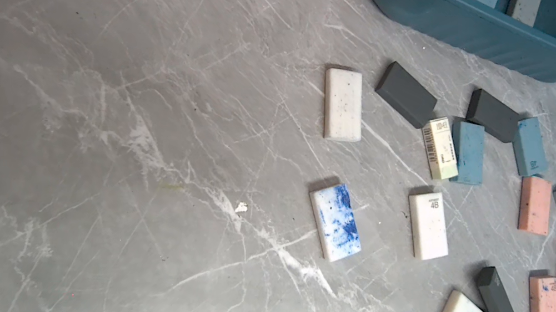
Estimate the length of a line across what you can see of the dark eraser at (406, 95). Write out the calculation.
True span ~ 4.7 cm
Edges: (383, 74), (430, 117)
Span in pixels = sqrt((430 - 383)**2 + (117 - 74)**2) = 64 px
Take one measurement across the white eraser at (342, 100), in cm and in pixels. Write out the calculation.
True span ~ 4.6 cm
Edges: (342, 140), (343, 69)
Span in pixels = sqrt((343 - 342)**2 + (140 - 69)**2) = 71 px
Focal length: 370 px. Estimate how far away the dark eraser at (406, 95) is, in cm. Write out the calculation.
Distance from the camera = focal length * true span / span in pixels = 370 * 4.7 / 64 = 27.2 cm
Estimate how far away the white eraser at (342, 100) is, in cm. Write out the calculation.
Distance from the camera = focal length * true span / span in pixels = 370 * 4.6 / 71 = 24.0 cm
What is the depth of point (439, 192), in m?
0.277
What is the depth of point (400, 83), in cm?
27.0
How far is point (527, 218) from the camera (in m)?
0.310
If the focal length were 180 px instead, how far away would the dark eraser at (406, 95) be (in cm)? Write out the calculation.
Distance from the camera = focal length * true span / span in pixels = 180 * 4.7 / 64 = 13.2 cm
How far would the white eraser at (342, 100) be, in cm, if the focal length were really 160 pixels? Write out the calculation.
Distance from the camera = focal length * true span / span in pixels = 160 * 4.6 / 71 = 10.4 cm
